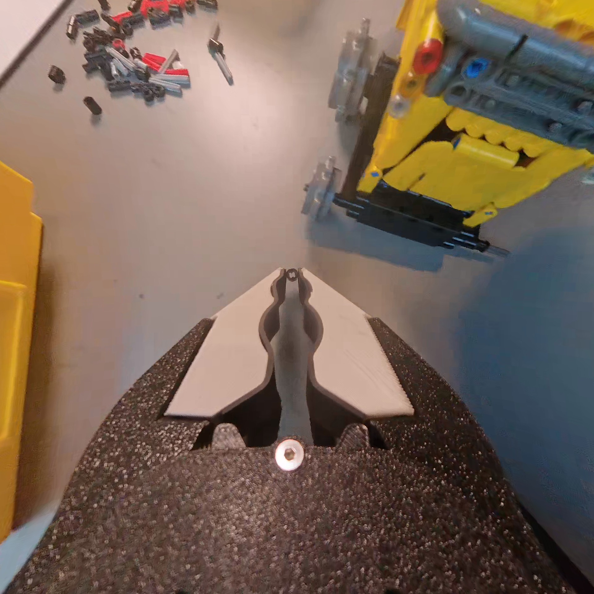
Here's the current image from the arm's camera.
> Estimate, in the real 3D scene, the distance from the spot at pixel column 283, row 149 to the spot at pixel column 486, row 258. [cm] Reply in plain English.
Between the spot at pixel column 283, row 149 and the spot at pixel column 486, row 258, the distance is 15.9 cm.
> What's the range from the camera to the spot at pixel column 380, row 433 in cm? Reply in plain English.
The camera is separated from the spot at pixel column 380, row 433 by 6.0 cm.
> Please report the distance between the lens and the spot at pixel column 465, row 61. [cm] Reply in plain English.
From where the picture was taken, the spot at pixel column 465, row 61 is about 7.5 cm away.
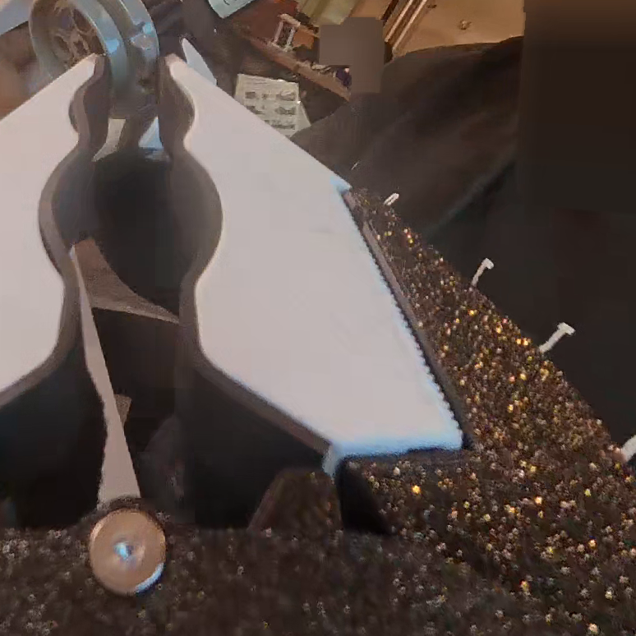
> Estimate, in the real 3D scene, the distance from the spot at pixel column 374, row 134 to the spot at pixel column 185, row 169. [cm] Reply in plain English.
Between the spot at pixel column 374, row 134 and the spot at pixel column 185, row 169, the distance is 34.5 cm.
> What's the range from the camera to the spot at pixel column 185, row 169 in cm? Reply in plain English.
The camera is separated from the spot at pixel column 185, row 169 by 10.0 cm.
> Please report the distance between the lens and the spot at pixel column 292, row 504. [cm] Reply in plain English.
From where the picture was taken, the spot at pixel column 292, row 504 is about 6.7 cm away.
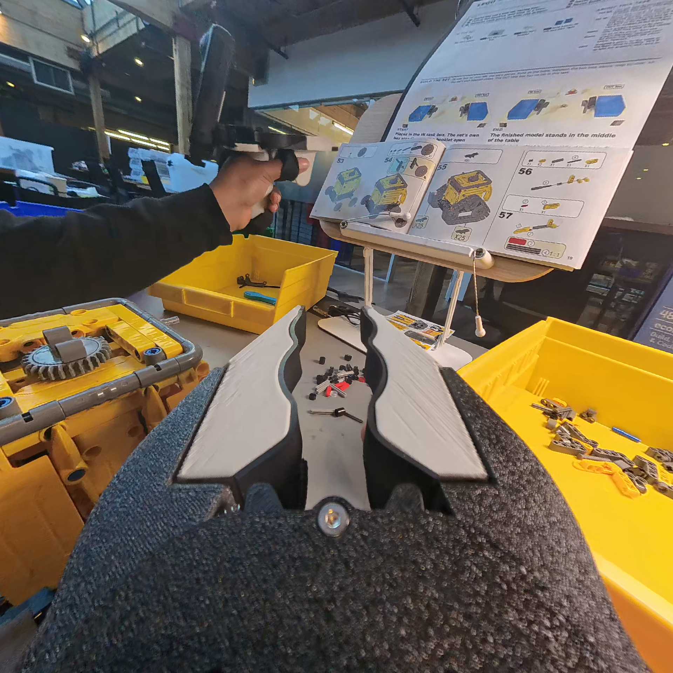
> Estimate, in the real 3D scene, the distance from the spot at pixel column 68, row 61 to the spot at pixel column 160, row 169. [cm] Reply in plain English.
Between the spot at pixel column 68, row 61 and the spot at pixel column 160, row 169, the distance is 332.6 cm.
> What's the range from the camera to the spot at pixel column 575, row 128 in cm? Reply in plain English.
The camera is separated from the spot at pixel column 575, row 128 by 30.2 cm.
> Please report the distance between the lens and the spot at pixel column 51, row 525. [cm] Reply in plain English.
From where the picture was taken, the spot at pixel column 51, row 525 is about 10.1 cm away.
